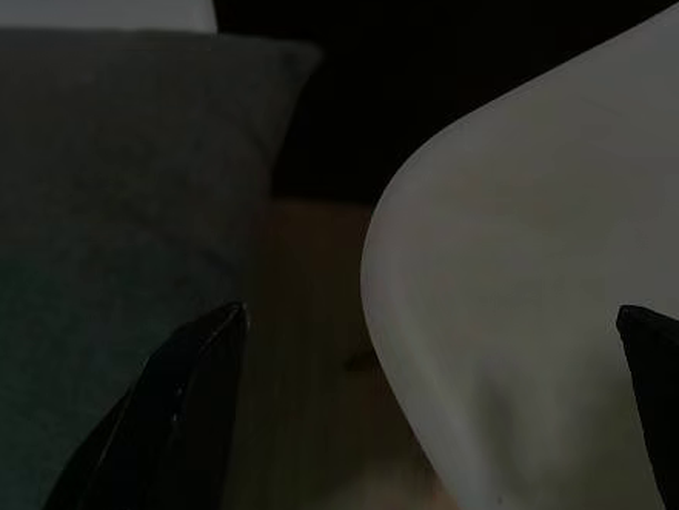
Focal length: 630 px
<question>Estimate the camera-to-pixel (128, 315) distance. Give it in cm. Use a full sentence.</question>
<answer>Pixel (128, 315) sits 26.9 cm from the camera.</answer>
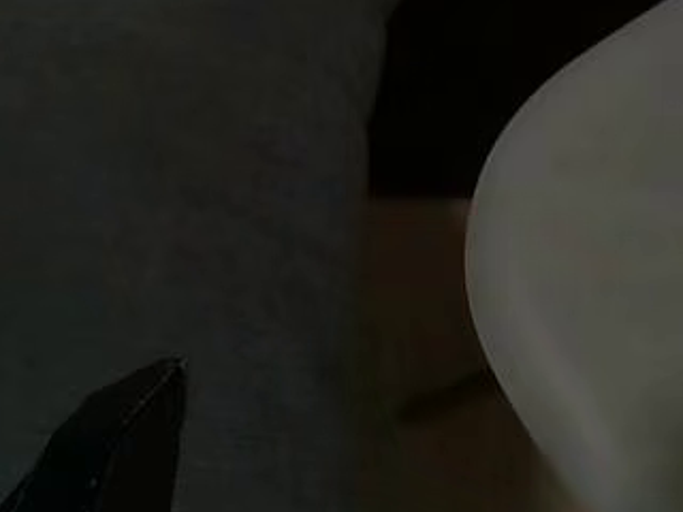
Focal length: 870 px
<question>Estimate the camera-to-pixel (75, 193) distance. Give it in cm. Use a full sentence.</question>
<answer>Pixel (75, 193) sits 29.7 cm from the camera.</answer>
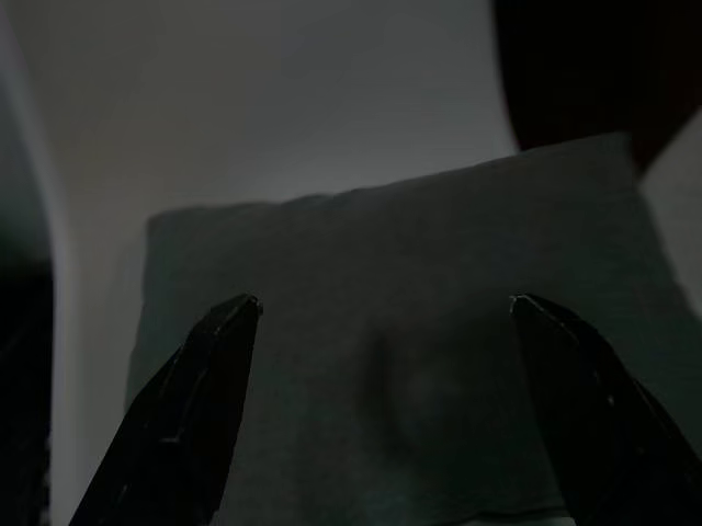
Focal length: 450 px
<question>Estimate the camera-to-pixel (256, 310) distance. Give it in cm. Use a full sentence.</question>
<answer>Pixel (256, 310) sits 11.4 cm from the camera.</answer>
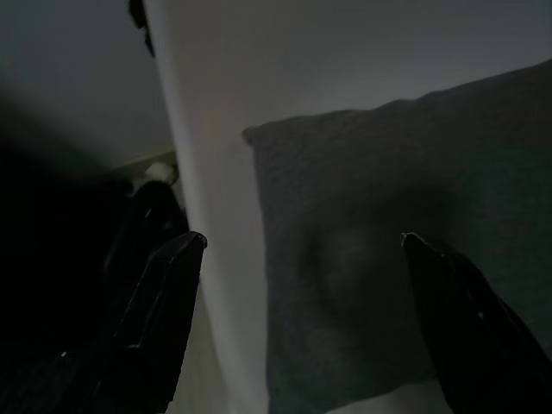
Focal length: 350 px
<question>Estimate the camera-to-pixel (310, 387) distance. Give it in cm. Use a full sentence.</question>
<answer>Pixel (310, 387) sits 27.7 cm from the camera.</answer>
